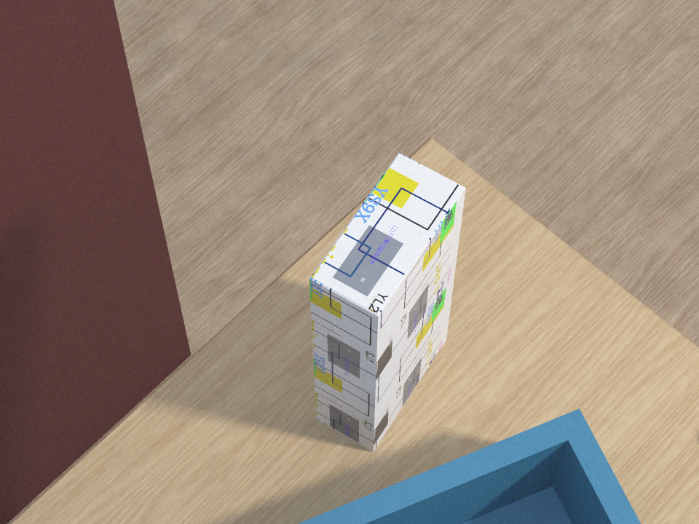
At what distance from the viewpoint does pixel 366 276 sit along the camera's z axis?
2.473 feet

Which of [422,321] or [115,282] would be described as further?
[115,282]

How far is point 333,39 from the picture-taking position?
2.12 m

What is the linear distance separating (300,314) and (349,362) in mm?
139

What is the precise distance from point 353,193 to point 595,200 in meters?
0.31

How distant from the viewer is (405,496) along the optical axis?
2.668ft

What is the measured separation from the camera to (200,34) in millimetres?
2127

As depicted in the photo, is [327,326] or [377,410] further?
[377,410]

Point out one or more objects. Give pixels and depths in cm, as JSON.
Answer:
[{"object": "box", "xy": [384, 300], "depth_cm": 74.8}]

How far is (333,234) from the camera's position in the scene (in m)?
0.97

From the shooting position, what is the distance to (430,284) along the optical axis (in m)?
0.82

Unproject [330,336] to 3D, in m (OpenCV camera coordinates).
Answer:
(-0.010, 0.038, 0.798)

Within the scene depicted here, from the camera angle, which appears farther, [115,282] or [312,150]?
[312,150]

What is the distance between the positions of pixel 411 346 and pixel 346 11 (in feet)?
4.43

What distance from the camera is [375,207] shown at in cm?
77.1

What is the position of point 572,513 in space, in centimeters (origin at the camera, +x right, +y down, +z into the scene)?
(12.4, 14.0, 87.2)

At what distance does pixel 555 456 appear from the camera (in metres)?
0.84

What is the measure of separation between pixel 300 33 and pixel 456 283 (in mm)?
1224
